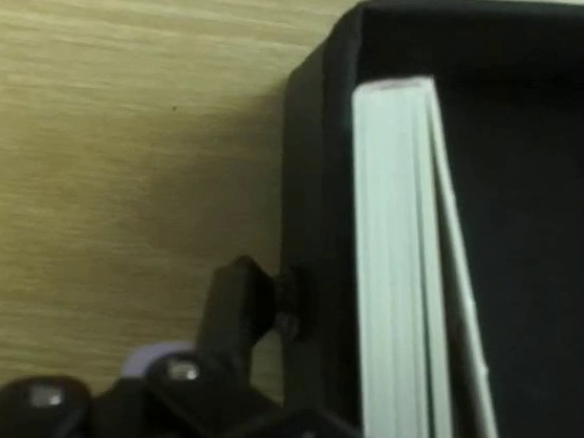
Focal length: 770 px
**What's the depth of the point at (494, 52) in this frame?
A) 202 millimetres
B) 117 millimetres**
A

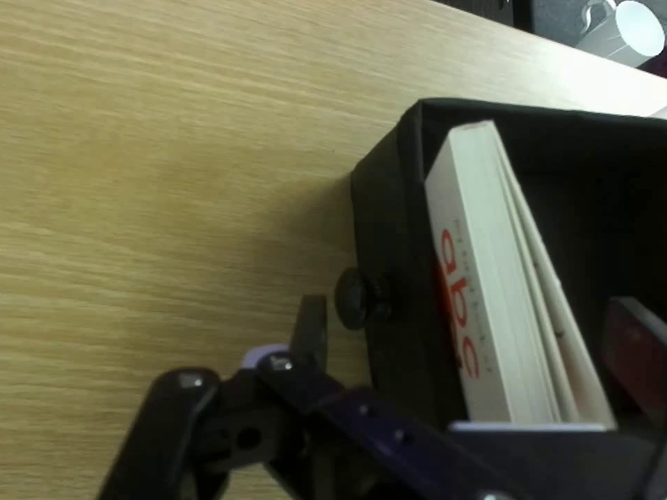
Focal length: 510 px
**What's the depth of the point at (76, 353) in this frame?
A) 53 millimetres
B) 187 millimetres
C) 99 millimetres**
B

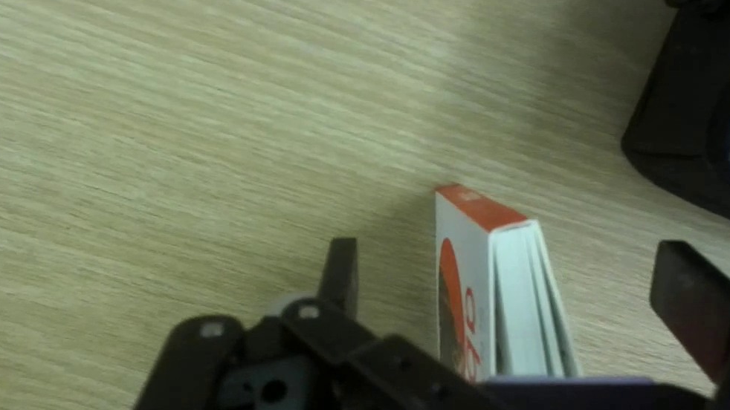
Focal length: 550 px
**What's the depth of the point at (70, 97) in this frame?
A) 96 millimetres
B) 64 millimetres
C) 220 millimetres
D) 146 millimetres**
C

